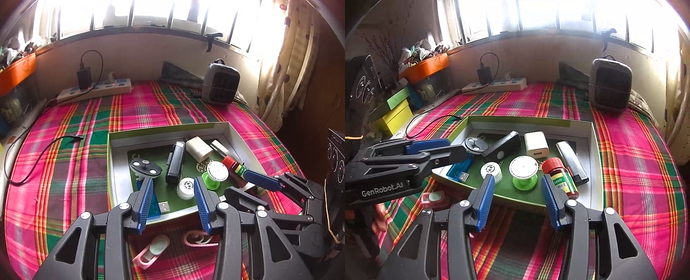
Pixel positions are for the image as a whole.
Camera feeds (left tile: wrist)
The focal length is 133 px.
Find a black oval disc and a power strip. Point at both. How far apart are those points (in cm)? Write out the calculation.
Black oval disc: at (145, 167), depth ≈ 18.2 cm
Power strip: at (95, 90), depth ≈ 32.4 cm
Offset in the image plane ≈ 27.5 cm
Depth offset = 32.4 - 18.2 = 14.2 cm
Distance = sqrt(offset in the image plane^2 + depth offset^2) = sqrt(27.5^2 + 14.2^2) = 30.9 cm
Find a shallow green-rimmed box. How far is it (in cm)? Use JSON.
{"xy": [168, 128], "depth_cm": 23.1}
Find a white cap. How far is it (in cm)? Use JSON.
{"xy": [186, 188], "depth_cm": 17.0}
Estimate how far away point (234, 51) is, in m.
0.446
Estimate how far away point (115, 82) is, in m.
0.364
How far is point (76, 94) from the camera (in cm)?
30.3
